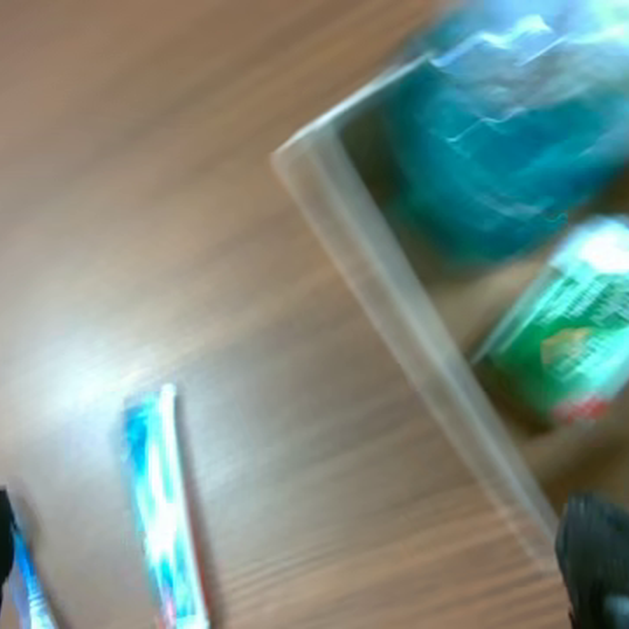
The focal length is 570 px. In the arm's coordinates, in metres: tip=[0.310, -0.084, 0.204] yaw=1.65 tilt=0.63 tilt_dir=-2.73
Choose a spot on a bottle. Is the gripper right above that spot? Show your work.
Bottle: at (593, 322)
Going straight down, the gripper lands at: (382, 433)
Gap right in the picture ≈ 0.100 m
Gap up in the picture ≈ 0.053 m
Picture right, in the arm's axes = (cos(yaw), sin(yaw)) = (cos(1.65), sin(1.65)) = (-0.079, 0.997)
Picture up, in the arm's axes = (-sin(yaw), cos(yaw)) = (-0.997, -0.079)
Move = gap right · picture right + gap up · picture up = 0.100 · (-0.079, 0.997) + 0.053 · (-0.997, -0.079) = (-0.061, 0.096) m
New position = tip + move = (0.310, -0.084) + (-0.061, 0.096) = (0.249, 0.012) m
Length of the move = √((-0.061)² + 0.096²) = 0.114 m
Lined up (within 0.02 m)? 0.114 ≥ 0.02, so no
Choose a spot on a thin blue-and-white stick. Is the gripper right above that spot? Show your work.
Thin blue-and-white stick: at (163, 514)
Going straight down, the gripper lands at: (382, 433)
Gap right in the picture ≈ -0.123 m
Gap up in the picture ≈ -0.047 m
Picture right, in the arm's axes = (cos(yaw), sin(yaw)) = (cos(1.65), sin(1.65)) = (-0.079, 0.997)
Picture up, in the arm's axes = (-sin(yaw), cos(yaw)) = (-0.997, -0.079)
Move = gap right · picture right + gap up · picture up = -0.123 · (-0.079, 0.997) + (-0.047) · (-0.997, -0.079) = (0.057, -0.119) m
New position = tip + move = (0.310, -0.084) + (0.057, -0.119) = (0.367, -0.203) m
Length of the move = √(0.057² + (-0.119)²) = 0.132 m
Lined up (within 0.02 m)? 0.132 ≥ 0.02, so no
